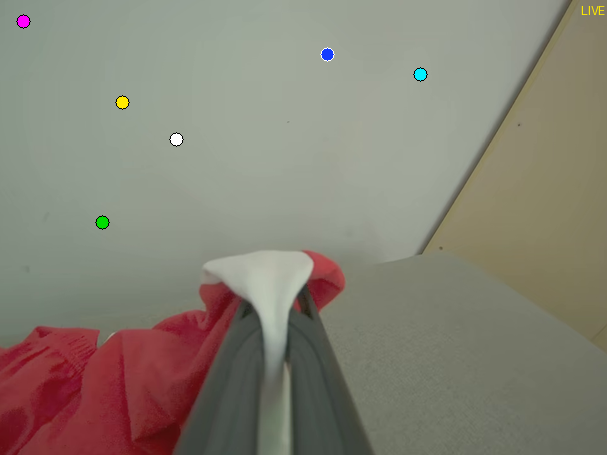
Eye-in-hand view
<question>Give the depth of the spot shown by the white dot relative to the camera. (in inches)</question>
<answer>About 15.8 inches.</answer>
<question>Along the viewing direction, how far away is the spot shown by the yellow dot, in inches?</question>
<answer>About 13.7 inches.</answer>
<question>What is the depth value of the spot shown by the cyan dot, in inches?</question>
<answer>About 21.9 inches.</answer>
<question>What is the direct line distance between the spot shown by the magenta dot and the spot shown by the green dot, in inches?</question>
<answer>About 9.1 inches.</answer>
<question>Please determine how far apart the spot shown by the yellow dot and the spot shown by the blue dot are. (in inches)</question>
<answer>About 11.0 inches.</answer>
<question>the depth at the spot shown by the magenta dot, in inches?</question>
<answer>About 10.7 inches.</answer>
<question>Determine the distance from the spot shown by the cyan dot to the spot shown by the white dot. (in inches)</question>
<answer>About 16.6 inches.</answer>
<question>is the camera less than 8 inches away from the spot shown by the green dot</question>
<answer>No.</answer>
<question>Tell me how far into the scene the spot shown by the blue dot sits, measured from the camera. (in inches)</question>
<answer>About 17.7 inches.</answer>
